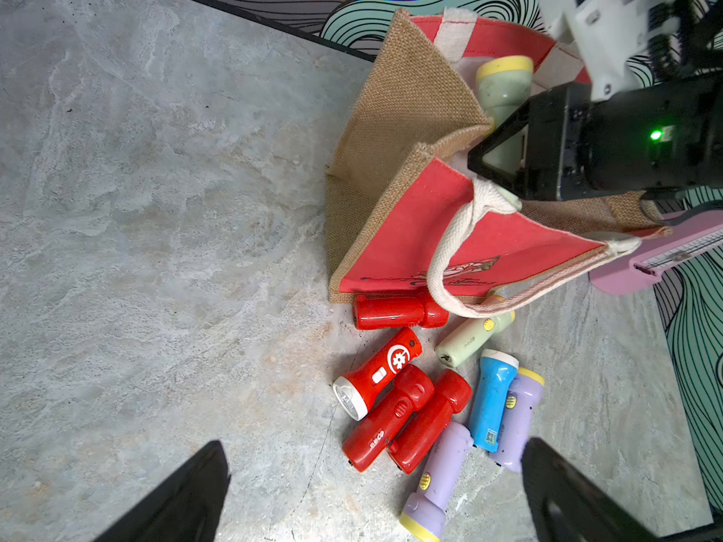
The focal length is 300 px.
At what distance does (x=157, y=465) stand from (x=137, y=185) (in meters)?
0.279

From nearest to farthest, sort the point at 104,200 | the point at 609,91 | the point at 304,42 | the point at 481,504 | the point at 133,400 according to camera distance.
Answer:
the point at 609,91
the point at 133,400
the point at 104,200
the point at 481,504
the point at 304,42

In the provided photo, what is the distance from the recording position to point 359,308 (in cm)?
36.5

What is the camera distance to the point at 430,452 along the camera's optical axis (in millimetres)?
355

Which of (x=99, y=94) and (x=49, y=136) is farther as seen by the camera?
(x=99, y=94)

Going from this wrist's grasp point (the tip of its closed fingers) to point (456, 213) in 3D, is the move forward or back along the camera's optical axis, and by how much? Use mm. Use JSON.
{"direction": "forward", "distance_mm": 109}

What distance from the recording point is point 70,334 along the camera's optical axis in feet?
0.994

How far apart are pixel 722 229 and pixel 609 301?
0.183 metres

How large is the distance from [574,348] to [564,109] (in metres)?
0.439

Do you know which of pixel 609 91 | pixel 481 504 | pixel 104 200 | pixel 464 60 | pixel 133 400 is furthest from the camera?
pixel 481 504

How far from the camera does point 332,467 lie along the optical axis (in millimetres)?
336

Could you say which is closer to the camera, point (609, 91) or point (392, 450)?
point (609, 91)

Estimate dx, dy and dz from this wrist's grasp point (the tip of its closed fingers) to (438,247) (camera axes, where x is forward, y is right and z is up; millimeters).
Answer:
(131, 54, 68)

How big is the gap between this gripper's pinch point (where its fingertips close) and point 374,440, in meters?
0.256

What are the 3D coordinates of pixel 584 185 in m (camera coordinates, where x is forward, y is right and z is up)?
(0.200, 0.151, 0.054)

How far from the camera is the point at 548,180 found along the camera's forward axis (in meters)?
0.199

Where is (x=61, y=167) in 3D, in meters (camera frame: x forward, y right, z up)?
(0.341, -0.321, 0.104)

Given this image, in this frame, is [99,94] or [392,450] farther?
[99,94]

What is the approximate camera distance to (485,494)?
378mm

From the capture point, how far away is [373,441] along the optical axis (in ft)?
1.052

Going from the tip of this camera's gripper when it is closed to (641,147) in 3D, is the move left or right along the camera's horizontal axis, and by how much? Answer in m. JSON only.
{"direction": "right", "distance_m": 0.158}

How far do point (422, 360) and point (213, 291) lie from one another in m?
0.270

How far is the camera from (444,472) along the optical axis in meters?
0.335

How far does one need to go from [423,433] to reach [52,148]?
19.77 inches

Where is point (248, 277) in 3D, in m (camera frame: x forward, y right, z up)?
(0.366, -0.133, -0.008)

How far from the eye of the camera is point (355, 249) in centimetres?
29.4

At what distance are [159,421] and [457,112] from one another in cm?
38.1
